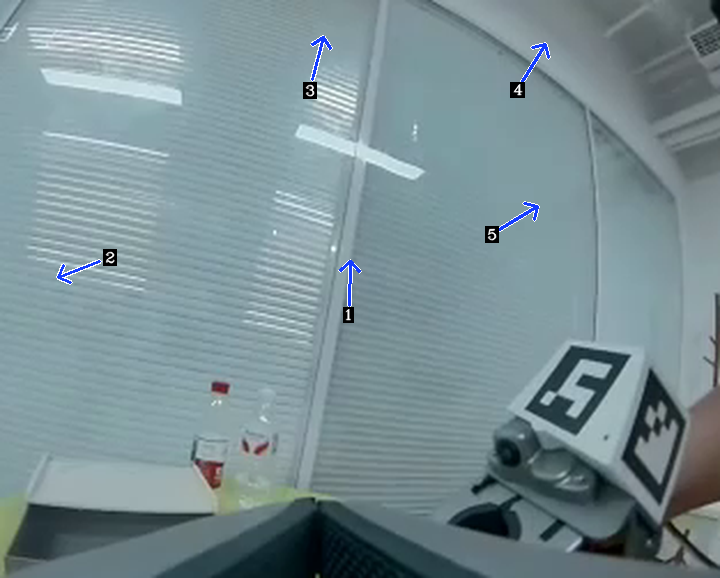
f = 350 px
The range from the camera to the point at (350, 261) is 0.937m.
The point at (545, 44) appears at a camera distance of 1.646m.
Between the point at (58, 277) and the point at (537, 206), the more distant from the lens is the point at (537, 206).
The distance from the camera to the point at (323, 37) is 1.035m.
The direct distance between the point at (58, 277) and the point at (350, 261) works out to 0.732m.
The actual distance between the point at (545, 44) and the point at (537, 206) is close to 1.113m.
